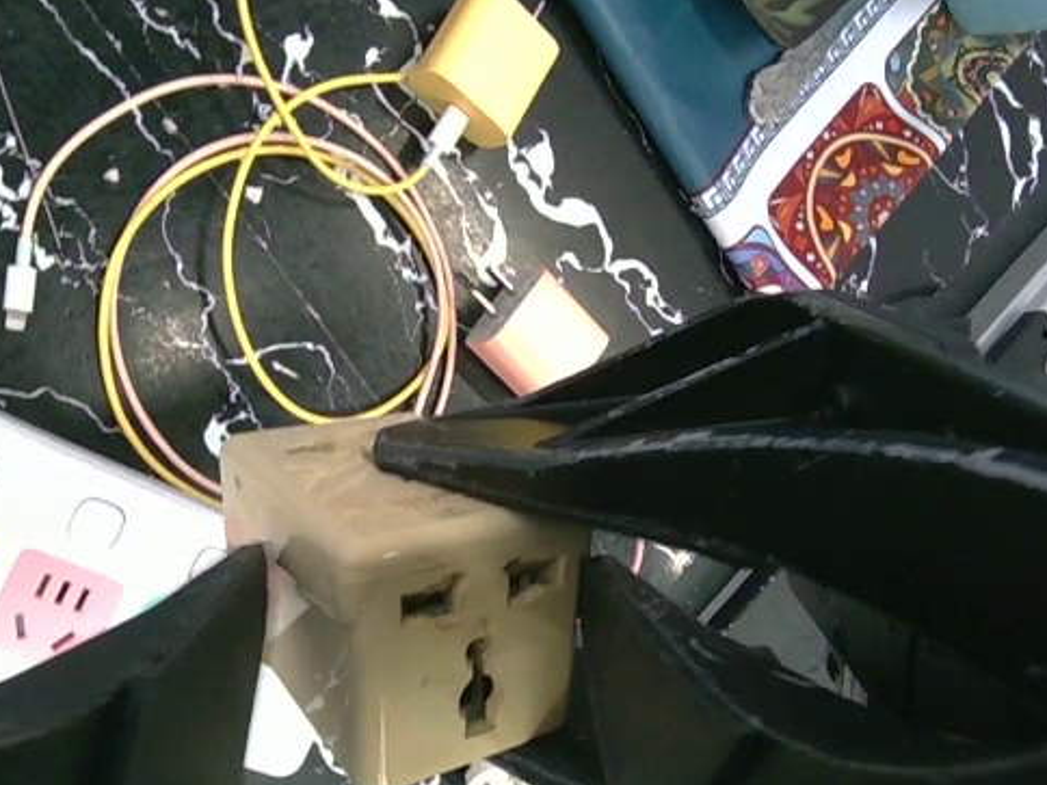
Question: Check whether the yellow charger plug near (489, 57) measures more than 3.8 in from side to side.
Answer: no

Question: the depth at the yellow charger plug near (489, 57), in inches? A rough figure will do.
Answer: The yellow charger plug near (489, 57) sits about 12 in away.

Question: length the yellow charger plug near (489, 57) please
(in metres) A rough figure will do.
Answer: It's about 0.06 m long.

